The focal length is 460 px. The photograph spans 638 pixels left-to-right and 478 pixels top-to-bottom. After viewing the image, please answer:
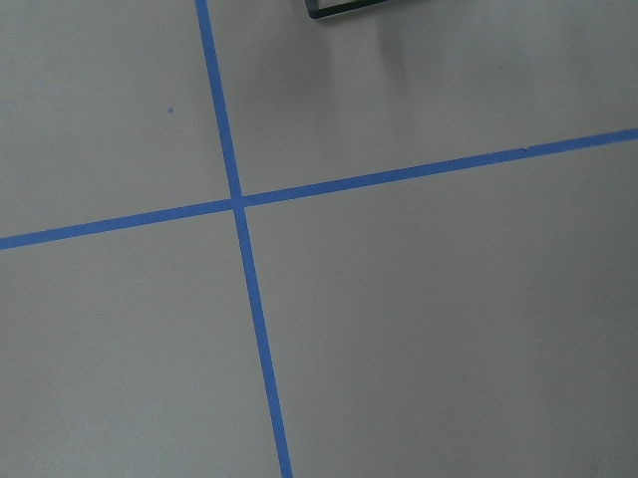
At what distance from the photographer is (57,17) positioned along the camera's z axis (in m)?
0.410

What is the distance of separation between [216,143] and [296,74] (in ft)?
0.314

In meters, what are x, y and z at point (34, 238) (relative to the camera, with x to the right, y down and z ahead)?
(-0.255, -0.002, 0.414)

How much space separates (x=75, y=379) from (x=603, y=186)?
0.518 metres

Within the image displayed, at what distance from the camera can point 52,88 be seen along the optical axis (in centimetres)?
41.1

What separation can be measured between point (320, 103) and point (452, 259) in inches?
7.37

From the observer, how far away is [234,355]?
0.423m

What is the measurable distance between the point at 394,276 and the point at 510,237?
0.114 metres

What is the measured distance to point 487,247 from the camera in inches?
16.86

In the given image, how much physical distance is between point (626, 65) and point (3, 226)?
1.930 feet

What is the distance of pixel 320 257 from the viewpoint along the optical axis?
1.388 ft

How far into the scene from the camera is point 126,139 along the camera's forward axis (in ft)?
1.359

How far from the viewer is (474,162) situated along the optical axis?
0.425 metres

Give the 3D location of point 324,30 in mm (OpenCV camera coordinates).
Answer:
(5, -191, 418)

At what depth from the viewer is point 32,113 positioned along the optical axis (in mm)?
411

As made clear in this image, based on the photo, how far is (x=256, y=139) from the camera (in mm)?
418

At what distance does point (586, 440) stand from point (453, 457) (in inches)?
5.09

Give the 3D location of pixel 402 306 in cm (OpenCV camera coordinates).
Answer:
(7.7, 6.0, 42.7)
